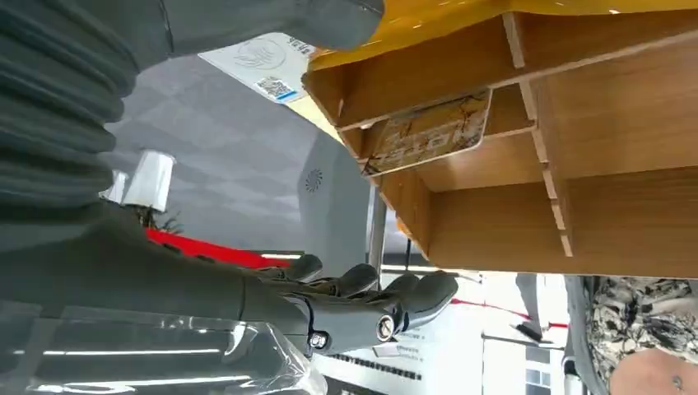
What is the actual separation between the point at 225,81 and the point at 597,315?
5.374 ft

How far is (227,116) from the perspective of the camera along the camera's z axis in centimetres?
198.6

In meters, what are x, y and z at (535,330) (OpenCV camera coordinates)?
(1.638, 1.152, 3.116)

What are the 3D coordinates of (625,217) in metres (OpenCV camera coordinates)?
(0.160, 0.010, 0.204)

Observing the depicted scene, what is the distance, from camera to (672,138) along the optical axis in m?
0.185

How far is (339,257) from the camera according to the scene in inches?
46.54

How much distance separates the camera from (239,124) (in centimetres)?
207.8

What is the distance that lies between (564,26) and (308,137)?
2.061m

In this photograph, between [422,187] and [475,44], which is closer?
[475,44]

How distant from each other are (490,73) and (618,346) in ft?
2.342

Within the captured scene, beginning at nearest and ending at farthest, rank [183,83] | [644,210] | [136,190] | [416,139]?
[416,139]
[644,210]
[183,83]
[136,190]

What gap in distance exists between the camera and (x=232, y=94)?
175.4 cm

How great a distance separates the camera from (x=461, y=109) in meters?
0.149

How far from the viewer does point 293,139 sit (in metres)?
2.184

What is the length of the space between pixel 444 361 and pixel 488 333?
0.844m

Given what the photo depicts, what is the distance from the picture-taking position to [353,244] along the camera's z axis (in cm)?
124.6

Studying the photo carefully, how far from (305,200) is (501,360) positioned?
5093mm

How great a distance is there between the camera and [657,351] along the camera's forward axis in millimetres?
583

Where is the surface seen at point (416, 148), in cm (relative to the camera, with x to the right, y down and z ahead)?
(2.7, -2.1, 14.5)

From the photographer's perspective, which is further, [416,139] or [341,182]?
[341,182]

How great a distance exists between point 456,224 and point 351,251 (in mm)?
981

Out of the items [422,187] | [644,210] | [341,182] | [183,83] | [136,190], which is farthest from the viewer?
[136,190]

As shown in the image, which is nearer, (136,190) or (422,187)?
(422,187)
